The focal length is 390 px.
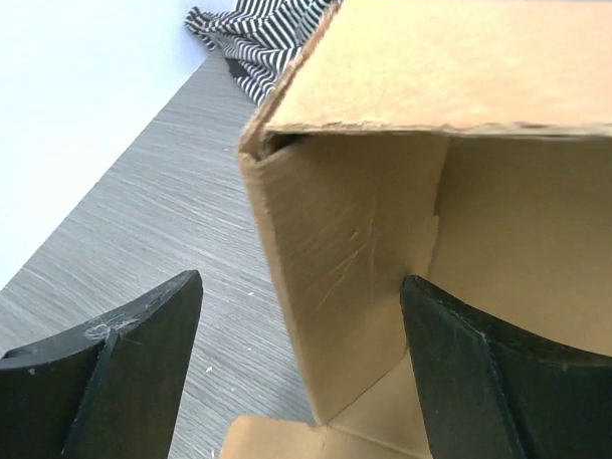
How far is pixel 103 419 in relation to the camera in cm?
7.9

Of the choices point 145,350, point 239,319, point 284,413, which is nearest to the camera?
point 145,350

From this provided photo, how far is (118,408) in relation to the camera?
8.5 cm

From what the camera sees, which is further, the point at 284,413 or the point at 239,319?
the point at 239,319

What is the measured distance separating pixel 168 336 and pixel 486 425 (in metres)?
0.086

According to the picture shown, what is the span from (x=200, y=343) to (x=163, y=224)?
141 mm

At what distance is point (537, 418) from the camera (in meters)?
0.064

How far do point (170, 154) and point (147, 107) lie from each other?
137 mm

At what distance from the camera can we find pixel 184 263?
35.8 centimetres

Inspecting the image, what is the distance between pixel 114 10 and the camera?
18.90 inches

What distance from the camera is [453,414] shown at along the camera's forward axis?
99 mm

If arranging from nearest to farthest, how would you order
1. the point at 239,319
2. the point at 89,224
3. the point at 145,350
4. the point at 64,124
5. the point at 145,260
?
the point at 145,350, the point at 239,319, the point at 145,260, the point at 89,224, the point at 64,124

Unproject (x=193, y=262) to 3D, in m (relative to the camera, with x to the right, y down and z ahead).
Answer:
(-0.102, 0.030, 0.355)

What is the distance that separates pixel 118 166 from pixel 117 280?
0.549ft

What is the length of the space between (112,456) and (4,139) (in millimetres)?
467

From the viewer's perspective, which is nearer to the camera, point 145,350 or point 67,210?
point 145,350

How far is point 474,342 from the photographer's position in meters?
0.087

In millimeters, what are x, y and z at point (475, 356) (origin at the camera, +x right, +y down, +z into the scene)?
(37, 28, 86)

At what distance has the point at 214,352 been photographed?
0.300 meters

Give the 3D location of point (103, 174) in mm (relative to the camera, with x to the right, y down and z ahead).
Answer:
(-263, -71, 505)

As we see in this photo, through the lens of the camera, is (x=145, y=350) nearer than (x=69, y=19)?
Yes

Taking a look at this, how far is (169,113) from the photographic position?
49.9 centimetres

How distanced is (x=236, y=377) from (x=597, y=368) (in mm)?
264
